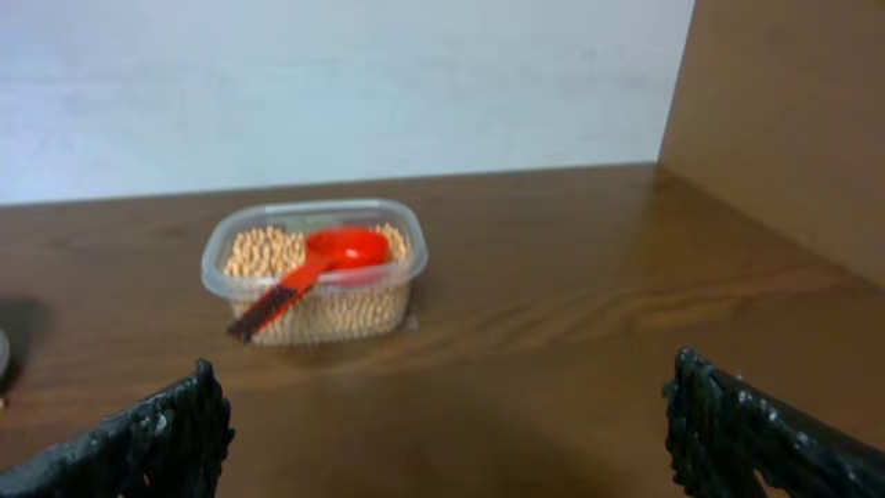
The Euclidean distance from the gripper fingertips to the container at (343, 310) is 24 cm.
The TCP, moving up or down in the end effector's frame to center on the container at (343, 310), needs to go 10 cm down.
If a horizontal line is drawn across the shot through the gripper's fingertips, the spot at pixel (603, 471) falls below it.
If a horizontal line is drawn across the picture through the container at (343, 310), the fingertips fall below it.
